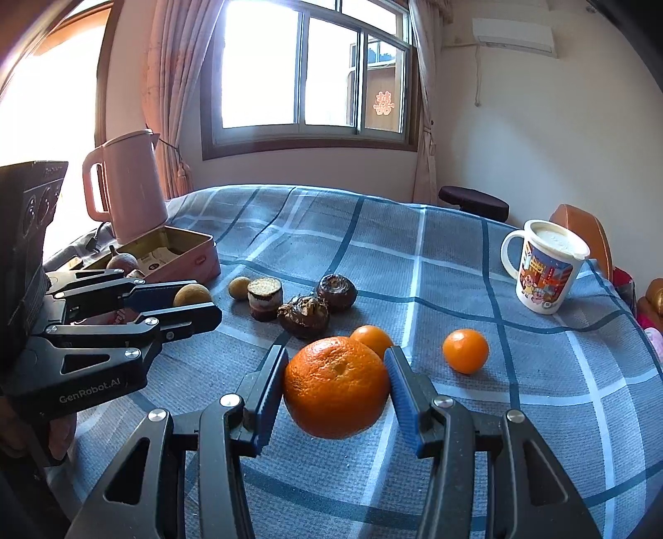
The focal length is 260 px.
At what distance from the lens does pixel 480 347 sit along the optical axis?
0.17m

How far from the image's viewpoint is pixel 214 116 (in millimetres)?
951

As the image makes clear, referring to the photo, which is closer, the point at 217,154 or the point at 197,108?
the point at 197,108

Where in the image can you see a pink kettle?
[124,187]

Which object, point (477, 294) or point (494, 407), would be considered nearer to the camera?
point (494, 407)

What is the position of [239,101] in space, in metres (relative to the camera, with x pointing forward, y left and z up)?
(1.042, 0.515, 0.999)

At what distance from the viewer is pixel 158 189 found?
418mm

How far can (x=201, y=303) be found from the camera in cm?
13.9

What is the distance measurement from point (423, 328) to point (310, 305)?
10.5 cm

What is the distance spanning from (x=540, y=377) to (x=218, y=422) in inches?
9.93

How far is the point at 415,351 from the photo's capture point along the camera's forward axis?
19.8 cm

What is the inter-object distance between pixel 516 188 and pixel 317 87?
1.81 meters

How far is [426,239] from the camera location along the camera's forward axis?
35.2 centimetres

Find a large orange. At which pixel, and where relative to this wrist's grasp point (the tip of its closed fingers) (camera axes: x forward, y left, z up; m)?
(337,386), offset (-0.039, 0.000, -0.001)

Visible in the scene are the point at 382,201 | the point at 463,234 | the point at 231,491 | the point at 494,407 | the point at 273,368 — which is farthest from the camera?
the point at 382,201

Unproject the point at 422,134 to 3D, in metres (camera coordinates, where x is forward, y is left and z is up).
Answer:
(1.939, -0.805, 1.387)

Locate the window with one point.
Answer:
[307,71]

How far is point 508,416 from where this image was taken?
61 mm

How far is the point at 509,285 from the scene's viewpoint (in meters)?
0.30

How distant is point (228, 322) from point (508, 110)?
8.331 feet
